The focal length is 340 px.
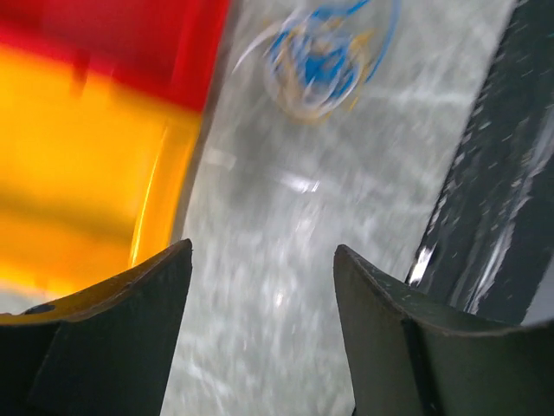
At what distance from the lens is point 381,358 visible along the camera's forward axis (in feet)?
0.267

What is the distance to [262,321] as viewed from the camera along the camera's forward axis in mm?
290

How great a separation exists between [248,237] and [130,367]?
0.188 metres

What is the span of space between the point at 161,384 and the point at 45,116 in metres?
0.222

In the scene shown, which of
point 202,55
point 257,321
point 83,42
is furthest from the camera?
point 257,321

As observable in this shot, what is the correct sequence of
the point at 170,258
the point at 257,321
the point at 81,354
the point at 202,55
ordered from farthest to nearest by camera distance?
the point at 257,321, the point at 202,55, the point at 170,258, the point at 81,354

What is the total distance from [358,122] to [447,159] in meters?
0.081

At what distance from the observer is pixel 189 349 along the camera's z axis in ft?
0.950

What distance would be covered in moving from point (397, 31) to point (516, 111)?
118mm

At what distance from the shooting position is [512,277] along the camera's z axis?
0.972 feet

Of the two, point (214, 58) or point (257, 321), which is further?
point (257, 321)

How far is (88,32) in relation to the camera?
234 millimetres

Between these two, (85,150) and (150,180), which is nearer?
(150,180)

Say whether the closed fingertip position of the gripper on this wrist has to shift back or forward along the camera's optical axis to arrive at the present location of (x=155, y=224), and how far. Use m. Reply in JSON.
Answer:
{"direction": "forward", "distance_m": 0.076}

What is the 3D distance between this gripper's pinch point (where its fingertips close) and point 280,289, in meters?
0.145

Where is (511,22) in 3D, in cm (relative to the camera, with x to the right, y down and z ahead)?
(18.0, -14.4, 25.7)

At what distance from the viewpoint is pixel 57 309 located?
0.074 meters

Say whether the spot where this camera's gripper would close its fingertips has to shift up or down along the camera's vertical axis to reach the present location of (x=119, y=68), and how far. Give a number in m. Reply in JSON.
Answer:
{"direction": "up", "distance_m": 0.090}

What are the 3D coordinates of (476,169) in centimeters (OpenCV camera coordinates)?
(16.6, -3.4, 27.8)

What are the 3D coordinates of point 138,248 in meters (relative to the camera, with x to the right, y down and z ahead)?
(-0.090, 0.025, 0.222)

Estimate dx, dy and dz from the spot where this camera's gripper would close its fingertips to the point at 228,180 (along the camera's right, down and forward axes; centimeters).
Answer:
(-3.0, -4.1, 11.4)

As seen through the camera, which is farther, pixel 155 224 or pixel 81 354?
pixel 155 224

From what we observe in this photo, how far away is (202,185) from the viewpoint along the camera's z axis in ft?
0.861

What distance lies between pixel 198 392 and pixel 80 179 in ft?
0.675

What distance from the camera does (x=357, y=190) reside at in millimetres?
274

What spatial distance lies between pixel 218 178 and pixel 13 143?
150mm

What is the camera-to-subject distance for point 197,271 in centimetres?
27.6
